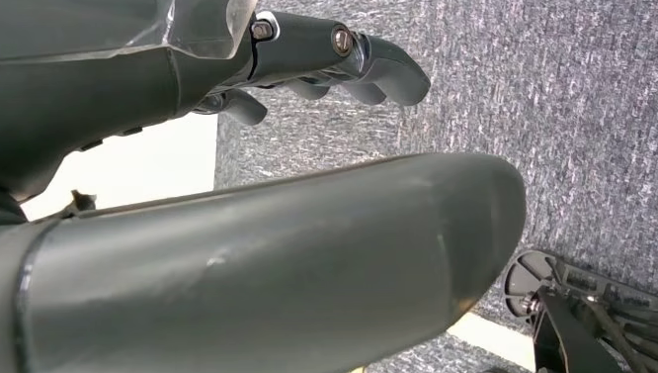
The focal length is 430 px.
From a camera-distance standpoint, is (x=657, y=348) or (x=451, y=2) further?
(x=451, y=2)

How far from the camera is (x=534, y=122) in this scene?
569 millimetres

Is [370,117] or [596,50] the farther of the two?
[370,117]

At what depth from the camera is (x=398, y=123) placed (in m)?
0.72

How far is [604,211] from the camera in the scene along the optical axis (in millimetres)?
517

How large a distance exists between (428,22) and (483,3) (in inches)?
3.48

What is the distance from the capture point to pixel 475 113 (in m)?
0.63

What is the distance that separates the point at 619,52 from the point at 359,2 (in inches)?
16.55

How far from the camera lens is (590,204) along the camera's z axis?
0.53 metres

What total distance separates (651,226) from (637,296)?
79 millimetres

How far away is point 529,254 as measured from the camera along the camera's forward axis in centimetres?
57.0

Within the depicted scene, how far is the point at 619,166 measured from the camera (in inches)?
19.88

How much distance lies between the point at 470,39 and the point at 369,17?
20.3cm

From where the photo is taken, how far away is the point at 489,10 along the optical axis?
604 mm

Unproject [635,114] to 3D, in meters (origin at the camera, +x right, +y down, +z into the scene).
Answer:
(0.341, -0.080, 0.493)

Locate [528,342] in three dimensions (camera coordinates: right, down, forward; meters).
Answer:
(0.273, 0.215, 0.589)

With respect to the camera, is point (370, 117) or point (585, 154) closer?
point (585, 154)

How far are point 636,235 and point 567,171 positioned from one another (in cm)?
10.3

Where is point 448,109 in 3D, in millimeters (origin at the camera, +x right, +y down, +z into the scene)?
(178, -115, 657)

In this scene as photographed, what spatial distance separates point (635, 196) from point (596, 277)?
0.10 metres

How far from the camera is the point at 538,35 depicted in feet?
1.84
